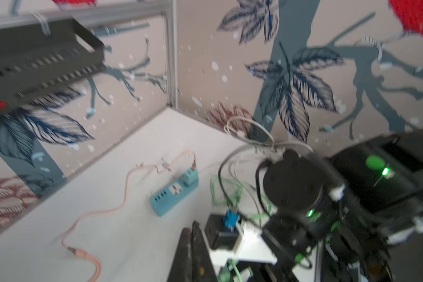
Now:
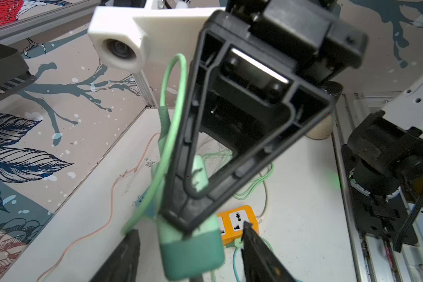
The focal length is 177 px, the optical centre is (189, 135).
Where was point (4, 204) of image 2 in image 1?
[33, 158]
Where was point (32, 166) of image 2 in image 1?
[64, 132]
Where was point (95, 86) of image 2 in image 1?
[134, 75]
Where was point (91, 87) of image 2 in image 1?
[131, 75]
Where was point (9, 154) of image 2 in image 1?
[50, 116]
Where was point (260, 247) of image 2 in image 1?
on the gripper
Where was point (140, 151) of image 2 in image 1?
[157, 148]
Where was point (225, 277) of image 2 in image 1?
out of view
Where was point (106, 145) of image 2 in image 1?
[125, 129]
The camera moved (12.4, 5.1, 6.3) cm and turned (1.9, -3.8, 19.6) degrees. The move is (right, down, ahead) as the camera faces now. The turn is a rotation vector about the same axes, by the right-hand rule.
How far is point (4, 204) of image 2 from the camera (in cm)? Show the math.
In image 1: (33, 158)
Lens distortion: small
Without the rotation = (33, 158) rotated by (-1.9, 3.8, -19.6) degrees = (68, 210)
Shift in x = 68 - 4 = 64 px
Pixels from centre = 68 - 189 = -121 px
Depth = (focal length * move right - pixels from centre * move ahead) / shift = (177 * 12.4 - (-121) * 6.3) / 64 = (2194.8 - (-762.3)) / 64 = 2957.1 / 64 = 46.2 cm
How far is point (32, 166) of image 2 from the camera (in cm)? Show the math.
In image 1: (64, 132)
Lens distortion: small
Without the rotation = (64, 132) rotated by (-1.9, 3.8, -19.6) degrees = (87, 176)
Shift in x = 87 - 32 = 55 px
Pixels from centre = 87 - 189 = -102 px
Depth = (focal length * move right - pixels from centre * move ahead) / shift = (177 * 12.4 - (-102) * 6.3) / 55 = (2194.8 - (-642.6)) / 55 = 2837.4 / 55 = 51.6 cm
